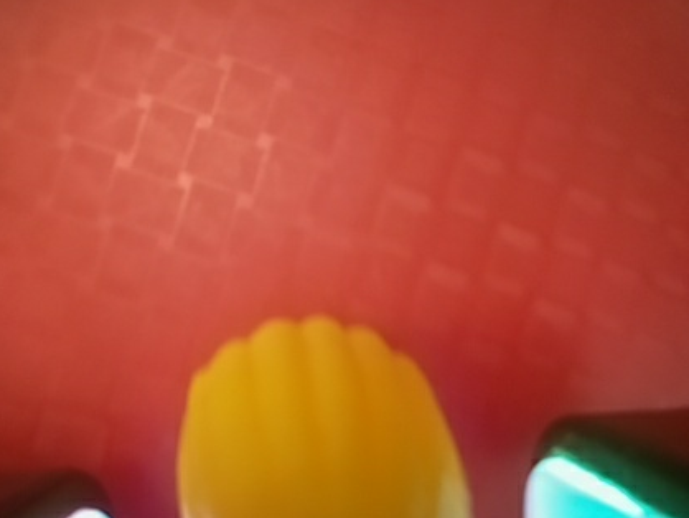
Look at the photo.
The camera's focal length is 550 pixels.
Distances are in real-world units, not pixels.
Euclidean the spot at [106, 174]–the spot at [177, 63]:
0.02 m.
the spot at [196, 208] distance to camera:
0.09 m.
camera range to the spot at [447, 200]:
0.09 m.
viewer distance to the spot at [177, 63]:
0.09 m.
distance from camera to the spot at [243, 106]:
0.09 m.
